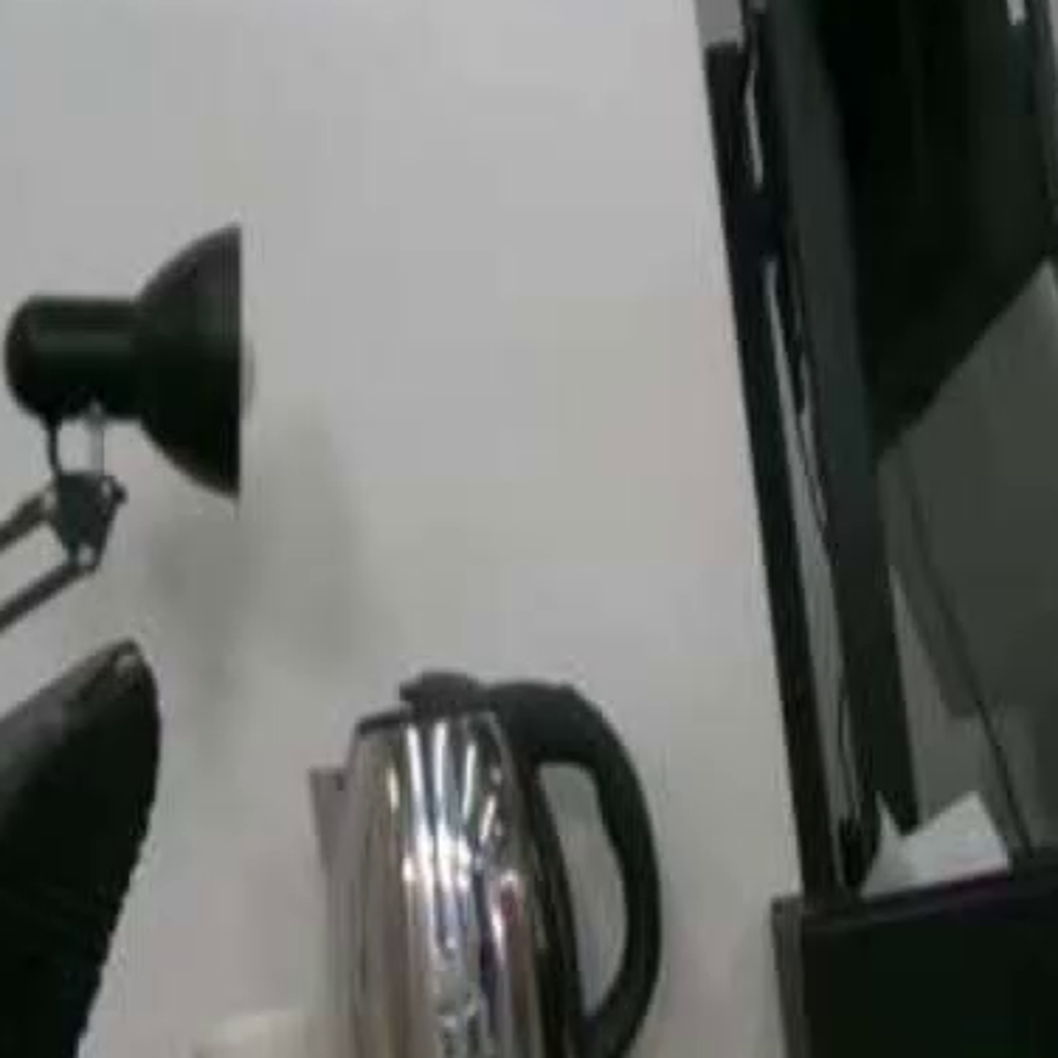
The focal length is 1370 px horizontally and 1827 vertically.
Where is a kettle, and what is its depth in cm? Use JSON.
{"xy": [476, 1056], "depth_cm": 76.4}
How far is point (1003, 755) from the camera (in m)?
2.83
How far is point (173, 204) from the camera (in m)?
0.96
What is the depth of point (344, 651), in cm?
92.7
